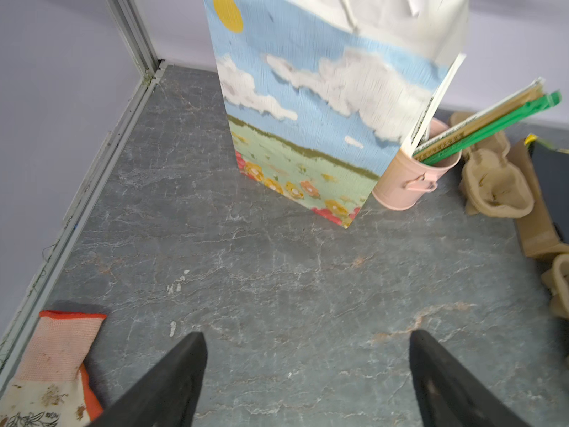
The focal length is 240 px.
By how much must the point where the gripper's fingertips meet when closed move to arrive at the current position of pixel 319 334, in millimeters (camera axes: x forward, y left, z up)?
(232, -43, -105)

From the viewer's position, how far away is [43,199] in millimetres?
392

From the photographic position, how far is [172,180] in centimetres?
42.0

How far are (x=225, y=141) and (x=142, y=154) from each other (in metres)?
0.142

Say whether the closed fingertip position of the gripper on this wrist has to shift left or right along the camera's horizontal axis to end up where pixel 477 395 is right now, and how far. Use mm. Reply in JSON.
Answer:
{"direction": "right", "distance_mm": 44}

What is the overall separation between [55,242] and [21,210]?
0.227 ft

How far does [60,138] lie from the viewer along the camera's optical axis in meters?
0.407

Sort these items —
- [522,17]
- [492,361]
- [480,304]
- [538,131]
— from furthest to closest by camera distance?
1. [538,131]
2. [522,17]
3. [480,304]
4. [492,361]

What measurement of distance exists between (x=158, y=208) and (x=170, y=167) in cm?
7.5

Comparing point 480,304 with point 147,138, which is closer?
point 480,304

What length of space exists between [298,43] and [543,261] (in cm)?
51.2

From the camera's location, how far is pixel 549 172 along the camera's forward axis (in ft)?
1.280

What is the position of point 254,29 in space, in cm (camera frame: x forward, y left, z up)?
(20.4, 2.4, 14.6)

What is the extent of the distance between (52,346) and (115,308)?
64mm

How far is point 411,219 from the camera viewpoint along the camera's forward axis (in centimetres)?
40.2

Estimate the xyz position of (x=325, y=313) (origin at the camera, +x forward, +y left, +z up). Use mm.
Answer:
(338, -60, -132)

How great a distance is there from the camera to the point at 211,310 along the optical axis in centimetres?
33.7

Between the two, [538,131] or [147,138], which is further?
[538,131]

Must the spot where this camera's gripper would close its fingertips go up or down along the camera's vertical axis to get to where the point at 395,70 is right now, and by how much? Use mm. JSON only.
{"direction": "up", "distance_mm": 145}

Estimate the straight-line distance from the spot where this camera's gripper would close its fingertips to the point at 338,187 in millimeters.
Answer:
239

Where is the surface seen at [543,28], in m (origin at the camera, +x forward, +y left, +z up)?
(0.404, -0.483, 0.322)

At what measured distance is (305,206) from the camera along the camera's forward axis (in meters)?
0.406

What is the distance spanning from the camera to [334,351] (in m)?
0.319

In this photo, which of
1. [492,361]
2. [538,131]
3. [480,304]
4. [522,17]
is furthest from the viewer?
[538,131]

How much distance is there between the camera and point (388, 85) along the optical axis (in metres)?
0.175

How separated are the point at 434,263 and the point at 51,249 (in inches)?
24.07

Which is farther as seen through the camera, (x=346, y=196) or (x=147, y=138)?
(x=147, y=138)
